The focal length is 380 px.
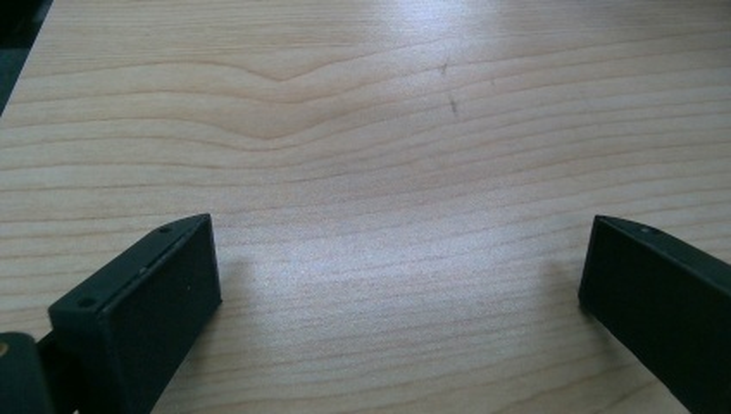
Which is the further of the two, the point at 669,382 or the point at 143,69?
the point at 143,69

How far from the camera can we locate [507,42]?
13.9 centimetres

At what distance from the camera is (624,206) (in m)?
0.109

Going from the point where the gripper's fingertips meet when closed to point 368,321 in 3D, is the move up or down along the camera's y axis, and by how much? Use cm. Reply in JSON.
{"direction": "down", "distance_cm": 2.2}

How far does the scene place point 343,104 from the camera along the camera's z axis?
0.125m

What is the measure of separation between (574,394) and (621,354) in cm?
1.6

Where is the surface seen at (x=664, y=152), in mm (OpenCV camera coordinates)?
(95, -17, 118)

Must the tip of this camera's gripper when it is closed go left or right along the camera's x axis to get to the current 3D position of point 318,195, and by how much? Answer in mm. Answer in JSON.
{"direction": "left", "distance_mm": 24}

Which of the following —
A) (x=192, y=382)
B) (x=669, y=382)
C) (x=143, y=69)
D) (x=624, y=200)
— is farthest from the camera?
(x=143, y=69)

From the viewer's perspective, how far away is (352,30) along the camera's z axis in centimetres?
14.1

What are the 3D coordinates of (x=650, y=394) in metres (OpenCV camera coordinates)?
(0.067, 0.044, 0.088)

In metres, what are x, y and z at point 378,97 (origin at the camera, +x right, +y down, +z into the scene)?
(0.004, -0.037, 0.127)

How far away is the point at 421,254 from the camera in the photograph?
0.337 feet

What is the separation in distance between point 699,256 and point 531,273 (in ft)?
0.126

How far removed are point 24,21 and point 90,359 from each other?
0.161m

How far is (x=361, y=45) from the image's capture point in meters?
0.138

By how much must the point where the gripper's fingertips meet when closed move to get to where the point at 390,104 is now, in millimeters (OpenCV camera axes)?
(-1, -42, 12)

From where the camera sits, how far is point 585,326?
0.094 m

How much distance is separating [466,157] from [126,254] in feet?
0.303

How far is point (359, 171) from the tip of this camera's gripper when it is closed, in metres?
0.022

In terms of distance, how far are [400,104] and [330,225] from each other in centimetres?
4.9

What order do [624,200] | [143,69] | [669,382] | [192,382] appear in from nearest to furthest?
[669,382], [192,382], [624,200], [143,69]

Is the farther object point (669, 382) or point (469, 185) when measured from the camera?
point (469, 185)

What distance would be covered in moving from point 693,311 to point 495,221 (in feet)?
0.165

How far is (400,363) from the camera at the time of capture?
91mm

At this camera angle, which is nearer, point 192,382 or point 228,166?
point 192,382

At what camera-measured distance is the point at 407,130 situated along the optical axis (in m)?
0.121
